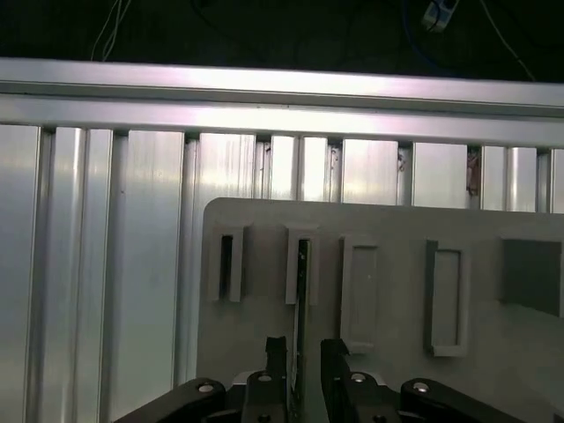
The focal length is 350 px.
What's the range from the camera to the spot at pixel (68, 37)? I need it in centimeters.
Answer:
103.1cm.
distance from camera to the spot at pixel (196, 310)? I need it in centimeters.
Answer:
19.2cm.
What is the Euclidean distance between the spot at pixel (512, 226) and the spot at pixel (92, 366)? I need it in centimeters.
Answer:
24.2cm.
